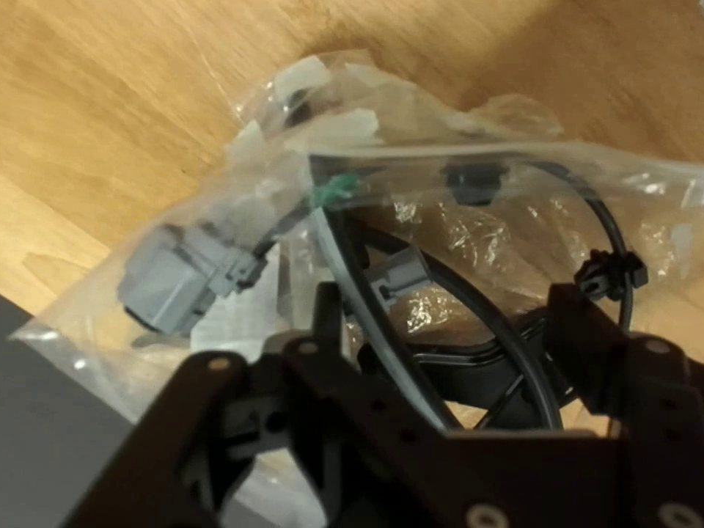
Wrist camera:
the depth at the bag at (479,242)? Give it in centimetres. The camera is 22.1cm from the bag at (479,242).
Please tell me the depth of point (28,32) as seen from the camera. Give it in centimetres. About 20.8cm.
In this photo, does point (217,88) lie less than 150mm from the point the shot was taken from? No
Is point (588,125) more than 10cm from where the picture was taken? Yes
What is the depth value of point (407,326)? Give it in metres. It's about 0.243m away.
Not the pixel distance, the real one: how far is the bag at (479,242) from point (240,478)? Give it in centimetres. 14.1cm or so.
